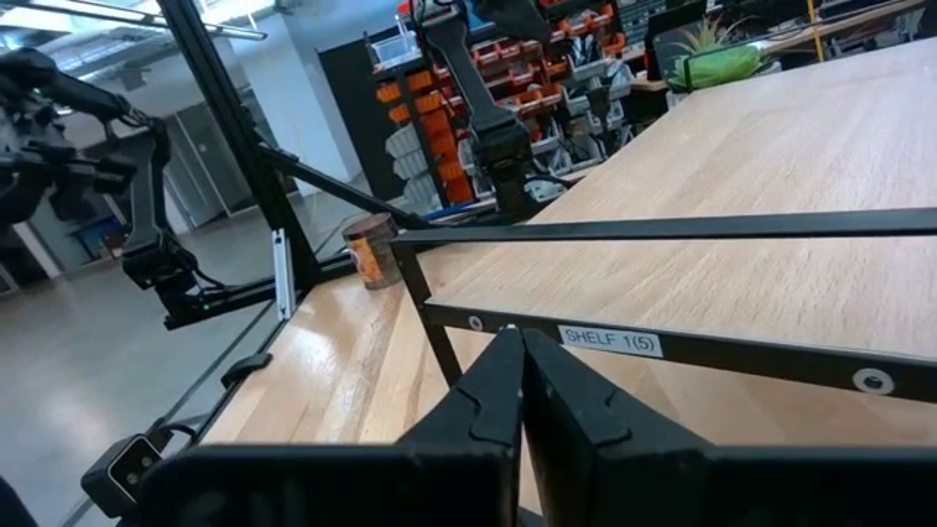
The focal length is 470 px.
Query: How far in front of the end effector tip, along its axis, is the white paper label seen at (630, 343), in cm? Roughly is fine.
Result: About 4 cm.
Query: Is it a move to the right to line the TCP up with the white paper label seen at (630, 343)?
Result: Yes.
